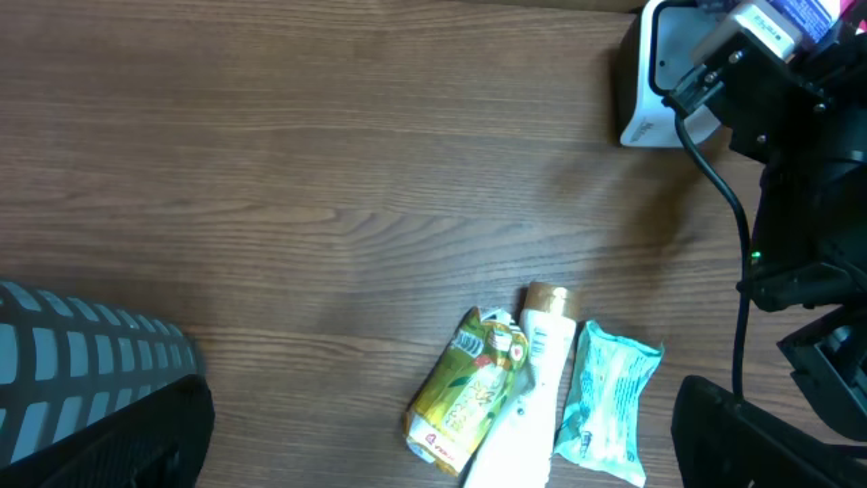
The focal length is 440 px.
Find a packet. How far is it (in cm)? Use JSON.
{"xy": [462, 397], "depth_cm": 36.2}
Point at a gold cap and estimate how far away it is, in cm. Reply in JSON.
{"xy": [552, 298], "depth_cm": 37.5}
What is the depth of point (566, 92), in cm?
47.4
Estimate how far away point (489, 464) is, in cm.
36.4
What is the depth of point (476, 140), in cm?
46.0
